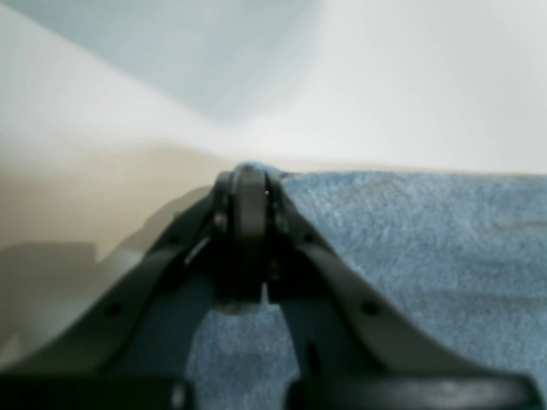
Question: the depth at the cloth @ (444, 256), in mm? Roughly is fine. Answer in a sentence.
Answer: The estimated depth of the cloth @ (444, 256) from the camera is 154 millimetres.

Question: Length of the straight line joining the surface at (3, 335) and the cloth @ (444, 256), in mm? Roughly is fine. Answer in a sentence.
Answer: The direct distance between the surface at (3, 335) and the cloth @ (444, 256) works out to 214 millimetres.

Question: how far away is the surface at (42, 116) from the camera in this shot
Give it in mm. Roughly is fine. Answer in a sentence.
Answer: In this image, the depth of the surface at (42, 116) is roughly 143 millimetres.

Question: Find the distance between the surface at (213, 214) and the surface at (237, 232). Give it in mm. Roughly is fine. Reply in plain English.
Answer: Straight-line distance, the surface at (213, 214) to the surface at (237, 232): 9 millimetres.

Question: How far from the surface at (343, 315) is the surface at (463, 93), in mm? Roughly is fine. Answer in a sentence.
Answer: In the real scene, the surface at (463, 93) and the surface at (343, 315) are separated by 173 millimetres, point to point.

